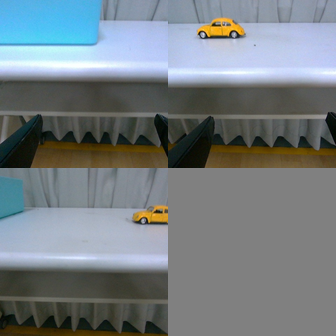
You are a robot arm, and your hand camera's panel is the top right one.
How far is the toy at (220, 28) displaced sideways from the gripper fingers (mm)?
left by 96

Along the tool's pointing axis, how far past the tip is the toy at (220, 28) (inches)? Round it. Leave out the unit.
13

